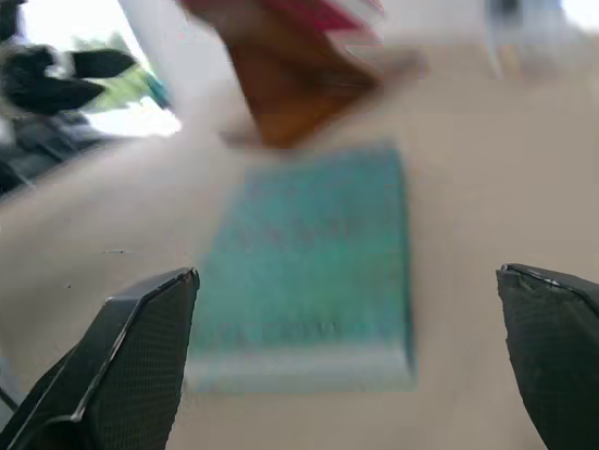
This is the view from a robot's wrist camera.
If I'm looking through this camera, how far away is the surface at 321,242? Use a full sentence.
The depth of the surface at 321,242 is 33.6cm.

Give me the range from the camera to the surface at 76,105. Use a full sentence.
The distance from the camera to the surface at 76,105 is 43.7cm.

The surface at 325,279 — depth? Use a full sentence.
From where the picture was taken, the surface at 325,279 is about 29.8cm away.

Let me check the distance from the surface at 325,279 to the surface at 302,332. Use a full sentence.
Measured in 3D, the distance from the surface at 325,279 to the surface at 302,332 is 4.6cm.

